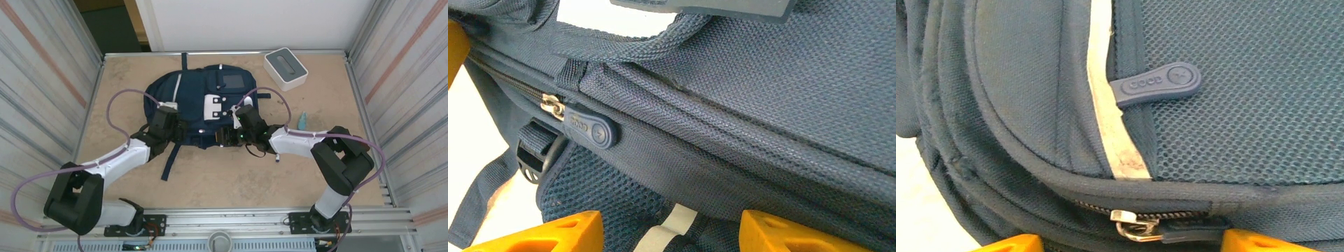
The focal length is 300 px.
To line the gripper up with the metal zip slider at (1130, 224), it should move 0.000 m right and 0.014 m up.
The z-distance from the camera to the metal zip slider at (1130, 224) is 0.082 m.
